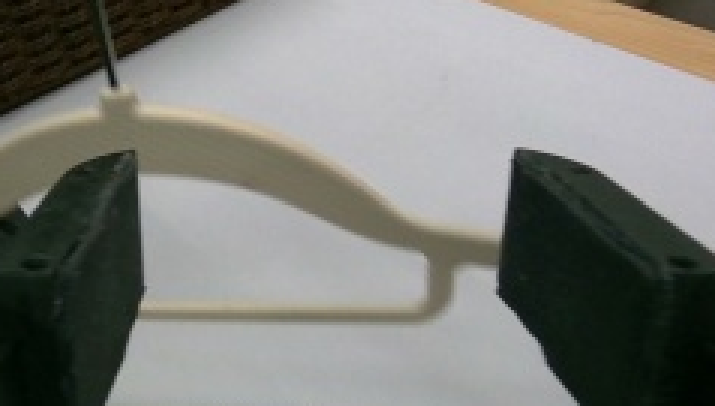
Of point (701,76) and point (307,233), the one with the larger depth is point (701,76).
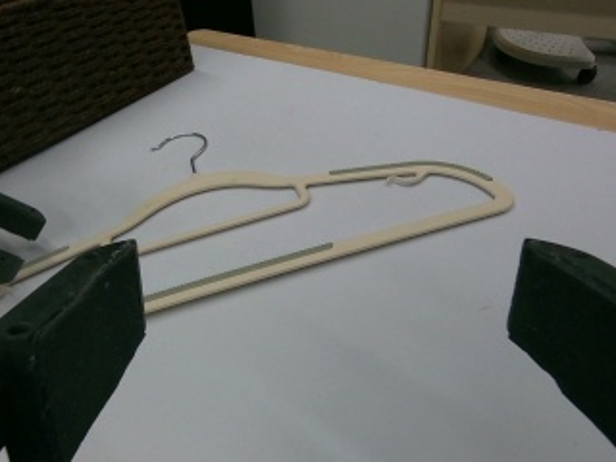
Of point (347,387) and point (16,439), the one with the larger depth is point (347,387).
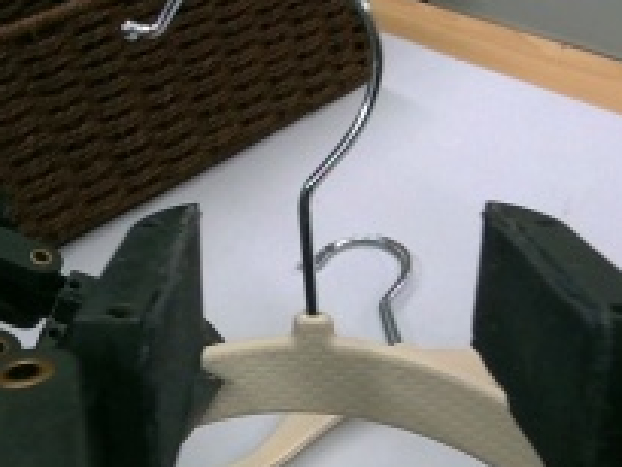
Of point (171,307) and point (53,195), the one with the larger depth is point (53,195).
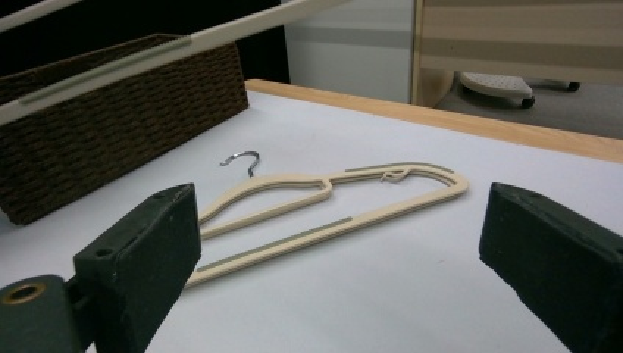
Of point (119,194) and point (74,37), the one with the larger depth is point (74,37).
